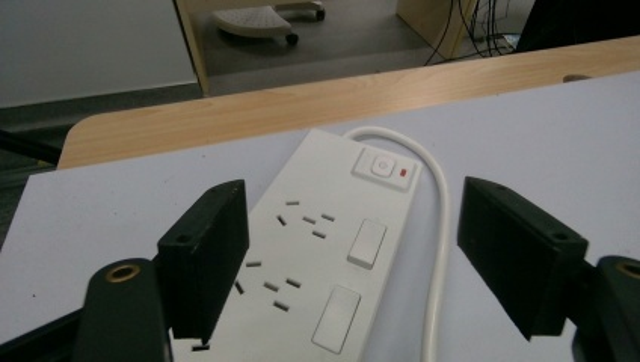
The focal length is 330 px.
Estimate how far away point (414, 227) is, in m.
0.22
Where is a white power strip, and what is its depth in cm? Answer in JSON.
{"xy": [328, 217], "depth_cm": 19.2}
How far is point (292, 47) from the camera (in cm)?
163.6
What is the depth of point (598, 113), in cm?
30.6
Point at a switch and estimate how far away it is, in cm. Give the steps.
Pixel: (329, 335)
Opposite edges: (323, 313), (349, 323)
Apparent span = sqrt((349 - 323)**2 + (323 - 313)**2) = 28 px
Actual span ~ 1.3 cm
Depth = focal length * actual span / apparent span = 330 * 1.3 / 28 = 15.3 cm
